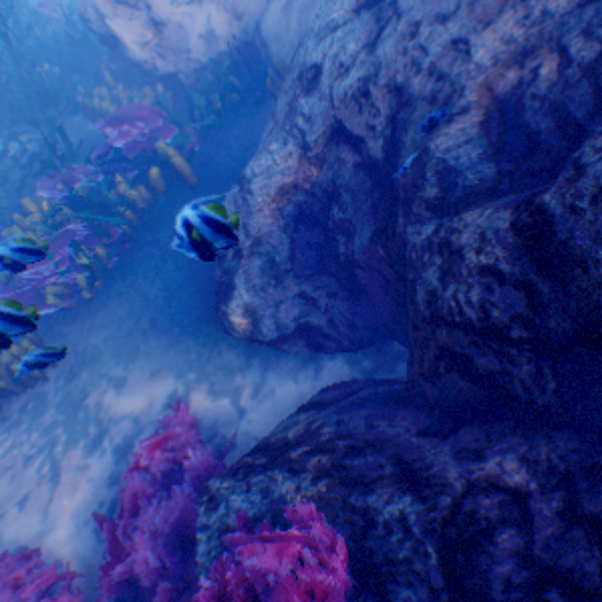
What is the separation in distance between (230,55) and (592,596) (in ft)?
29.2

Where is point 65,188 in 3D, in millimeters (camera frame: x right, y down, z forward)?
(-3228, -1588, 8908)

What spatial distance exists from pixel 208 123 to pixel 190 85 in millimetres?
1110

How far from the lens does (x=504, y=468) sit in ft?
13.4

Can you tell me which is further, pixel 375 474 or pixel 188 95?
pixel 188 95

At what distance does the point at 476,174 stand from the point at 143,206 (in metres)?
5.10

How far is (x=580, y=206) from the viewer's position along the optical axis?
3478mm

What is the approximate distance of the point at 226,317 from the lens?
6803mm

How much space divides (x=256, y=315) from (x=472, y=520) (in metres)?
3.30

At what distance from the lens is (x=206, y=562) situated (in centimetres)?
444

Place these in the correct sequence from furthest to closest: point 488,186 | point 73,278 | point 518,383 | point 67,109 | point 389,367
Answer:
point 67,109, point 73,278, point 389,367, point 488,186, point 518,383

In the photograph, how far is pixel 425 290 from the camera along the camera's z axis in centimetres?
469

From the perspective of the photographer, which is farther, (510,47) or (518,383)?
(510,47)

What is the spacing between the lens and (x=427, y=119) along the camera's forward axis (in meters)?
5.01

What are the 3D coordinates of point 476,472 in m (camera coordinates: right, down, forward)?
(1.11, 1.06, 4.14)

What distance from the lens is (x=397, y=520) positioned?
4143mm

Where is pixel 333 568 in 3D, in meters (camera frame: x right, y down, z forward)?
(0.20, 1.56, 3.95)

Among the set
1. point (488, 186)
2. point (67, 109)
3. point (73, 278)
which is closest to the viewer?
point (488, 186)

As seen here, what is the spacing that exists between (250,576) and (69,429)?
3.81m

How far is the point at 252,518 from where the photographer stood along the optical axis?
4.53 meters

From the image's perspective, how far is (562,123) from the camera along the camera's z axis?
4.54 meters

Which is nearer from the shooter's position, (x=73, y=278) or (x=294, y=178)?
(x=294, y=178)

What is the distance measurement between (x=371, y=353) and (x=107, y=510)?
2812 millimetres
